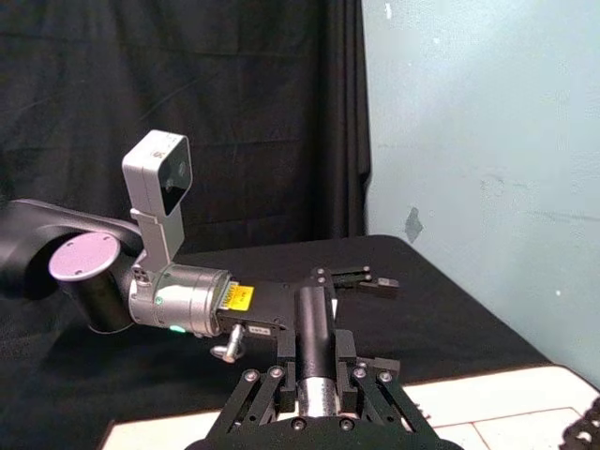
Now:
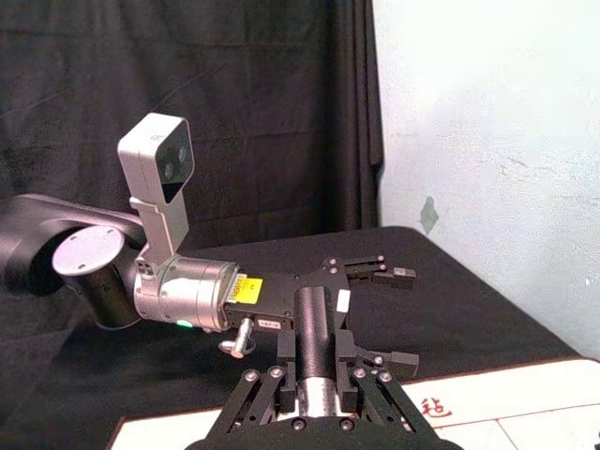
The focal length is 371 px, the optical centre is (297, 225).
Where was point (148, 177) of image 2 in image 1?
[150, 191]
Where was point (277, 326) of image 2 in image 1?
[267, 332]
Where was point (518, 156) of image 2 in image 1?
[497, 172]
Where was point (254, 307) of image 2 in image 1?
[245, 314]
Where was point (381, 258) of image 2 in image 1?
[366, 268]
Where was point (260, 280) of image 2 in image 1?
[251, 288]
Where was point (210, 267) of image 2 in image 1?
[203, 275]
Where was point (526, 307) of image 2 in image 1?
[503, 315]
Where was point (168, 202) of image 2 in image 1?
[167, 214]
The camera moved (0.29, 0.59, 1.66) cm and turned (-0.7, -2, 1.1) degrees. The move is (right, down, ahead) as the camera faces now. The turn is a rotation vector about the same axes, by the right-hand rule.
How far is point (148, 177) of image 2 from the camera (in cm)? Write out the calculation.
Same point in image 1: (150, 191)
Lens distortion: small
Without the rotation = (150, 191) rotated by (0.7, 2, -1.1) degrees = (164, 190)
Shift in x = 164 - 148 = 16 px
Pixels from centre = 164 - 297 = -133 px
Depth = (focal length * move right - pixels from centre * move ahead) / shift = (371 * 0.29 - (-133) * 1.66) / 16 = (107.59 - (-220.78)) / 16 = 328.37 / 16 = 20.5 cm
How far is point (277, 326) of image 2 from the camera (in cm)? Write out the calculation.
Same point in image 1: (267, 332)
Lens distortion: small
Without the rotation = (267, 332) rotated by (0.7, 2, -1.1) degrees = (282, 327)
Shift in x = 282 - 277 = 5 px, too small to triangulate
Depth by eye ~ 29.5 cm
